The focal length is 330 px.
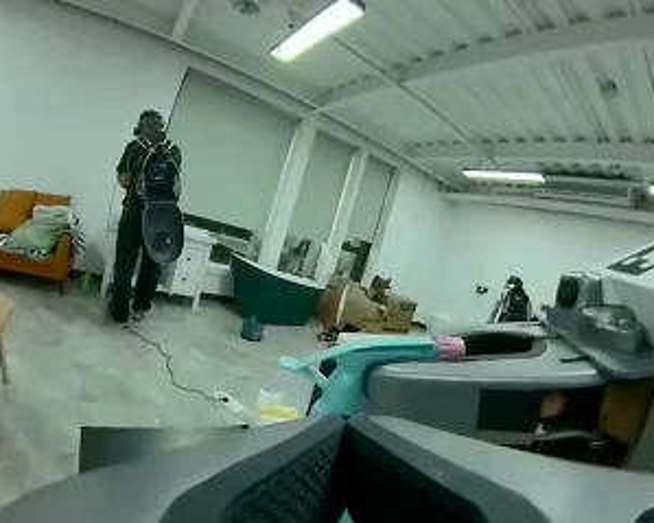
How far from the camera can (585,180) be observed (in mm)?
3393

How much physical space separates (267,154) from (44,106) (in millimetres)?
2457

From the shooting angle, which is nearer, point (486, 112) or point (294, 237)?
point (486, 112)

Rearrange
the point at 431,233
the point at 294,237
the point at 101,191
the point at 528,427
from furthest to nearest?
the point at 431,233 > the point at 294,237 > the point at 101,191 > the point at 528,427

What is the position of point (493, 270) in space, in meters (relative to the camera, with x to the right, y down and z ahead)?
(2.549, 0.135, 4.737)

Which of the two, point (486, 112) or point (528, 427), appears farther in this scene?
point (486, 112)

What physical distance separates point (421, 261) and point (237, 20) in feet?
13.746

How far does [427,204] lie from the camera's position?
5115 mm

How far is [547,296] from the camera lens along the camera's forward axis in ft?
13.332

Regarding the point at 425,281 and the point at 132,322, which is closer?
the point at 132,322

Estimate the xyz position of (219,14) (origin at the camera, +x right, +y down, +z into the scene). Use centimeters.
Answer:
(-97.5, -223.4, 250.3)

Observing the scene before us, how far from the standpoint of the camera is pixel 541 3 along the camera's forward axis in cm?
145.9

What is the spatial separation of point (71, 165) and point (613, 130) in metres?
5.129

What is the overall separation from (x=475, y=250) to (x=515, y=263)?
0.680 meters

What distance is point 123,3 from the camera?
239.2 cm

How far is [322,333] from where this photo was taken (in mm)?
3640

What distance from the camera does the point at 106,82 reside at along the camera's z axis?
8.807ft

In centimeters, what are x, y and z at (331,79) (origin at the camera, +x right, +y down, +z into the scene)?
(4.3, -203.4, 341.6)

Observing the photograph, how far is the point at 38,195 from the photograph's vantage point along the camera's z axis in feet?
8.123

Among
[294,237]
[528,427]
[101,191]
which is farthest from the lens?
[294,237]

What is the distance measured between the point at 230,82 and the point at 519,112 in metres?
3.064

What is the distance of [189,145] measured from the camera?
335.6cm

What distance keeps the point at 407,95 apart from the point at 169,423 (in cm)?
311.4
